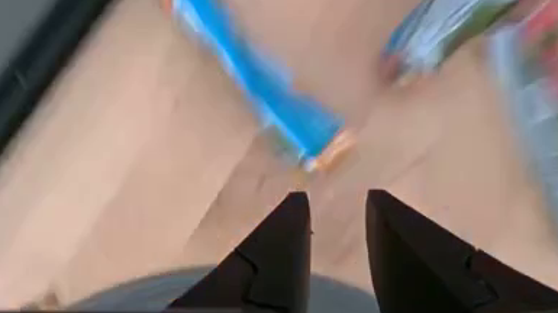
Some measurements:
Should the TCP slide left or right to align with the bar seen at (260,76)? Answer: left
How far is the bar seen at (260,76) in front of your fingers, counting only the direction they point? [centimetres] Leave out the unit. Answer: 17.9
